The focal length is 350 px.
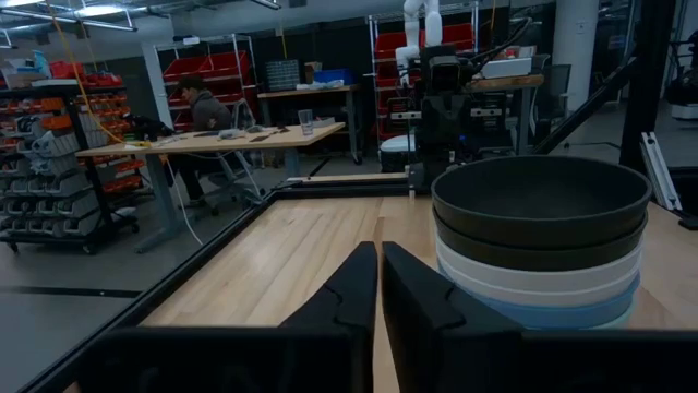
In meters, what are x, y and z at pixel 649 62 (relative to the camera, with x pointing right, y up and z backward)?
(0.522, 0.240, -0.611)

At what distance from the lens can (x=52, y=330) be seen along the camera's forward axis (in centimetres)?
205.9

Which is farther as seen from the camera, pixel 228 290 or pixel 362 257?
pixel 228 290

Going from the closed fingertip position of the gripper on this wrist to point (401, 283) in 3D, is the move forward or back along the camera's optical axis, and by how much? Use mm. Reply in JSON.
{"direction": "back", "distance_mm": 30}

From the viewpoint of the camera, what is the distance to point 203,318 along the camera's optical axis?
16.19 inches

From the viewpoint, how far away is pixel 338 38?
493.5 centimetres

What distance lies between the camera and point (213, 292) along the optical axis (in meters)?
0.465

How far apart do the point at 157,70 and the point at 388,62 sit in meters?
3.458

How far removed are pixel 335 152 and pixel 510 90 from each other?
3.127m

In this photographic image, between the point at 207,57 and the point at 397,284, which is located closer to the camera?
the point at 397,284

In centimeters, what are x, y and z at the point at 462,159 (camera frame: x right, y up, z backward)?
(23.5, 8.5, -74.3)

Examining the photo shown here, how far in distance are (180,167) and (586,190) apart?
12.112 ft

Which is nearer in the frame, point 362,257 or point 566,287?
point 362,257

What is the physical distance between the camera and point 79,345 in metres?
0.368

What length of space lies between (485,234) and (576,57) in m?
5.562

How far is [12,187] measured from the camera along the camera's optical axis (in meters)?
3.045

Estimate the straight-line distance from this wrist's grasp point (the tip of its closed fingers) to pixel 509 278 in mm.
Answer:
187

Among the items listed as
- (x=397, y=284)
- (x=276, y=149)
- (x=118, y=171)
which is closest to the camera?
(x=397, y=284)

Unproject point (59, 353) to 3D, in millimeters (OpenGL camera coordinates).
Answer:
(-1556, -815, -1862)

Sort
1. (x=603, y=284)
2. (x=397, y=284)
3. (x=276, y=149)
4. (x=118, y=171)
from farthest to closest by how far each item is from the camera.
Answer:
(x=118, y=171), (x=276, y=149), (x=603, y=284), (x=397, y=284)

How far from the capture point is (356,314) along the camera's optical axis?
62 millimetres

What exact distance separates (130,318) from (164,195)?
10.361 feet

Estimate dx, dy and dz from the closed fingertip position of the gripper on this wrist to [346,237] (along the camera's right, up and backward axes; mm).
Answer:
(-19, -44, -487)

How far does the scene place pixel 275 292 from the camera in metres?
0.453

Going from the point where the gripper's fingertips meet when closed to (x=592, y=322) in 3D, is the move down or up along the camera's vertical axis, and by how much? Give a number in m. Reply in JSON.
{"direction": "down", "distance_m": 0.069}

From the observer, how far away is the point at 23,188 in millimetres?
3009

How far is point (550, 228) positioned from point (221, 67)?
5.730 meters
